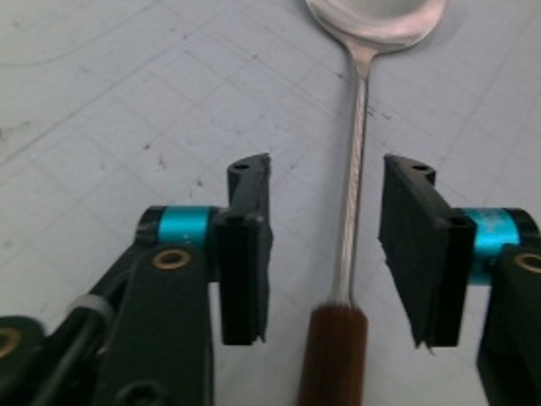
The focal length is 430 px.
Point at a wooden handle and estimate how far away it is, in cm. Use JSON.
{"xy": [336, 342], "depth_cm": 12.9}
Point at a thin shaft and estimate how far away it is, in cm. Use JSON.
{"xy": [363, 55], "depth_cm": 20.9}
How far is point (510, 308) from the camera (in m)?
0.065
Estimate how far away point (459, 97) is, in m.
0.206
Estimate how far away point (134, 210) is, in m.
0.148
